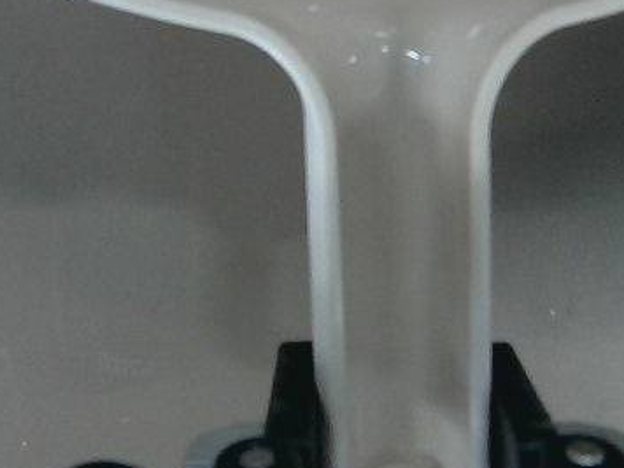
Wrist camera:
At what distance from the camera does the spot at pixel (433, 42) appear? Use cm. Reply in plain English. Maybe 14.0 cm.
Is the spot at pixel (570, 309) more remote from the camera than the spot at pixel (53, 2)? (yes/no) yes
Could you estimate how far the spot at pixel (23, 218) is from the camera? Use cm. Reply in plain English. I'd estimate 20.7 cm.
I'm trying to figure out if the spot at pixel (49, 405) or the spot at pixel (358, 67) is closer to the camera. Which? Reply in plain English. The spot at pixel (358, 67) is in front.
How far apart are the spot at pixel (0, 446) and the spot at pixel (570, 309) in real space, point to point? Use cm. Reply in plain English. About 16.2 cm, straight-line.
